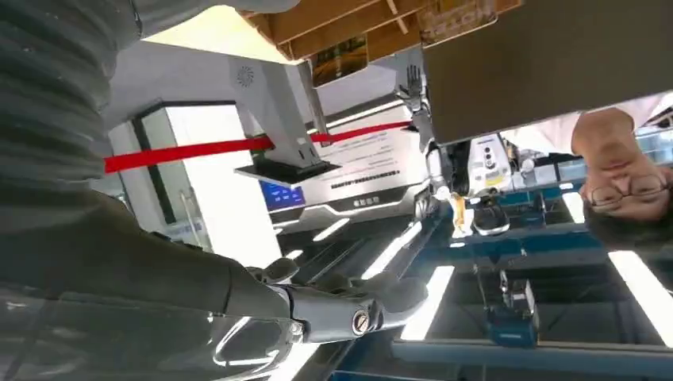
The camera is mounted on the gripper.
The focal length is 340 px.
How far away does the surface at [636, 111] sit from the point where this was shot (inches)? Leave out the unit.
34.4

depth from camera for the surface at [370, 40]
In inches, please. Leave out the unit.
12.4

